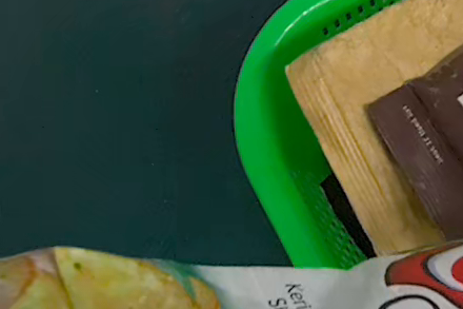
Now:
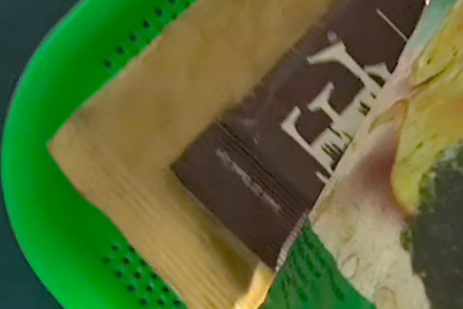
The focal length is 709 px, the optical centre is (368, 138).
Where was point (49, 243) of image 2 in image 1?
[258, 147]
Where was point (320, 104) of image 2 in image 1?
out of view
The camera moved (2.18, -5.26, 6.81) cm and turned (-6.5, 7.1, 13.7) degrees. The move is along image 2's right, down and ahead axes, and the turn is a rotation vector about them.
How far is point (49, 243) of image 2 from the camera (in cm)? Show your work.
Same point in image 1: (258, 147)
Lens distortion: small, but non-square pixels can throw off triangulation
Estimated depth ~ 26.2 cm
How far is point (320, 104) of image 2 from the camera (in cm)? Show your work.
Same point in image 1: out of view, so can't triangulate
Estimated depth ~ 24.4 cm
